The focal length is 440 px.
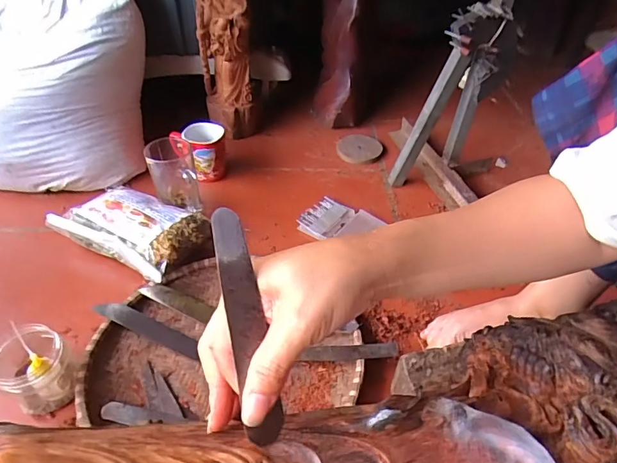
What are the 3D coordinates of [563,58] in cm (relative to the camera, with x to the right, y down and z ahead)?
(74.5, -50.6, 125.3)

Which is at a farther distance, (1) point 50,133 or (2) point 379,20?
(2) point 379,20

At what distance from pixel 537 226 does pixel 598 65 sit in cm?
19.3

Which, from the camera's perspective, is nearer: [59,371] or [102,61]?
[59,371]

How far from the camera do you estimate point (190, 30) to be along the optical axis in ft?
3.216

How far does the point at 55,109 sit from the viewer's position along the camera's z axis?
778 mm

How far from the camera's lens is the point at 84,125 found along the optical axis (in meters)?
0.806

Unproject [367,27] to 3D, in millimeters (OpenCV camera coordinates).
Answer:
(139, -478, 1030)

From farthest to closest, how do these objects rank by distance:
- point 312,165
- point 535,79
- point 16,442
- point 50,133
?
1. point 535,79
2. point 312,165
3. point 50,133
4. point 16,442

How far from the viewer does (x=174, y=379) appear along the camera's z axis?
562mm

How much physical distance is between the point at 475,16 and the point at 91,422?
0.735 meters

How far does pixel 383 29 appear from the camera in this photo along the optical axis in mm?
1162

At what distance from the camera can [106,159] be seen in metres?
0.833

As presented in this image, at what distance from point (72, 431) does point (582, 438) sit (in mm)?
287

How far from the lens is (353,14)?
89.8 centimetres

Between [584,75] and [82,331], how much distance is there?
2.206ft

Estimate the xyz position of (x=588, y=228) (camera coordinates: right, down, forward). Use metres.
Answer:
(0.206, -0.002, 0.314)

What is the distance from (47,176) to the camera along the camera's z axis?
821 mm

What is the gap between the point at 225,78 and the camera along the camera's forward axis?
3.095 ft

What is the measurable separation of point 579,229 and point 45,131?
81.6 centimetres

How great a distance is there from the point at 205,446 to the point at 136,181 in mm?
693

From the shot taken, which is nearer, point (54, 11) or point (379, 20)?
point (54, 11)

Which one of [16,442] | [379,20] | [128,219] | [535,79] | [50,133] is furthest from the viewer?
[535,79]
